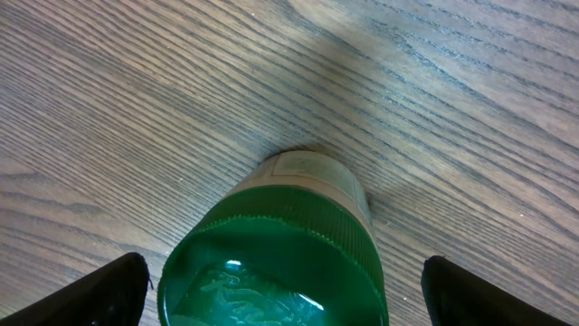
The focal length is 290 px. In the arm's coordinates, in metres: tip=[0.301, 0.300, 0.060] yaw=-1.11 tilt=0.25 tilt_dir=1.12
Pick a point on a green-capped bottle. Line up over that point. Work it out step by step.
Green-capped bottle: at (274, 265)
Spot straight below the gripper: (286, 269)
Gap right in the image ≈ 0.000 m
Gap up in the image ≈ 0.013 m
Image right, in the arm's axes = (cos(yaw), sin(yaw)) = (cos(-1.11), sin(-1.11)) = (0.445, -0.896)
Image up, in the arm's axes = (-sin(yaw), cos(yaw)) = (0.896, 0.445)
Move = gap right * image right + gap up * image up = 0.000 * (0.445, -0.896) + 0.013 * (0.896, 0.445) = (0.012, 0.006) m
Target = tip + move = (0.301, 0.300) + (0.012, 0.006) = (0.313, 0.306) m
Length of the move = sqrt(0.012^2 + 0.006^2) = 0.013 m
Already lined up (within 0.02 m)? 0.013 < 0.02, so yes
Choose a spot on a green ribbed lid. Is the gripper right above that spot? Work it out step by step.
Green ribbed lid: at (276, 227)
Spot straight below the gripper: (286, 269)
Gap right in the image ≈ 0.000 m
Gap up in the image ≈ 0.023 m
Image right, in the arm's axes = (cos(yaw), sin(yaw)) = (cos(-1.11), sin(-1.11)) = (0.445, -0.896)
Image up, in the arm's axes = (-sin(yaw), cos(yaw)) = (0.896, 0.445)
Move = gap right * image right + gap up * image up = 0.000 * (0.445, -0.896) + 0.023 * (0.896, 0.445) = (0.021, 0.010) m
Target = tip + move = (0.301, 0.300) + (0.021, 0.010) = (0.322, 0.310) m
Length of the move = sqrt(0.021^2 + 0.010^2) = 0.023 m
Lined up (within 0.02 m)? 0.023 >= 0.02, so no
